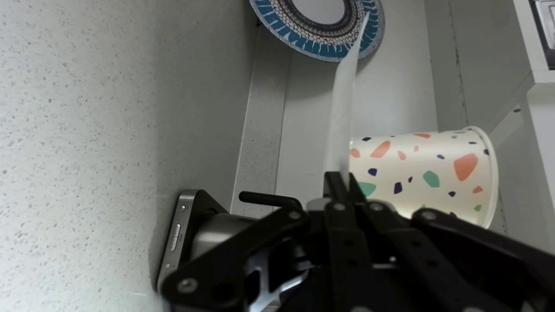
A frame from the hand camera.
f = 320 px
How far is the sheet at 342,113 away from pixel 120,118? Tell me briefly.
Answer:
311 mm
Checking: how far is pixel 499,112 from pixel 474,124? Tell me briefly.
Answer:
Around 92 mm.
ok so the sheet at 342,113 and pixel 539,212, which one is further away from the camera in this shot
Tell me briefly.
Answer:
My answer is pixel 539,212.
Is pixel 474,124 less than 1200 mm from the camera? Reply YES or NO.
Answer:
YES
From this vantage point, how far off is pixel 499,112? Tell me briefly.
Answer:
I'd say 476 mm.
